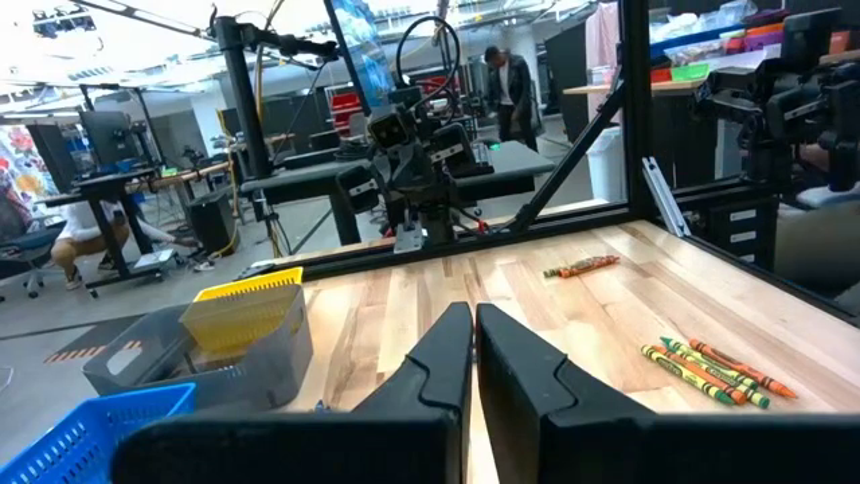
Suppose two copies of the orange crayon at (730, 390) slid sideways at the same speed in opposite directions. Which way, right or left, is the one that exits the photo first going?
right
If I pad the canvas so the green-yellow crayon at (676, 347) ends up centred, which side needs no padding, right or left?
left
Moving sideways, through which edge could the orange crayon at (730, 390) leave the frame after the shorter trip: left or right?
right
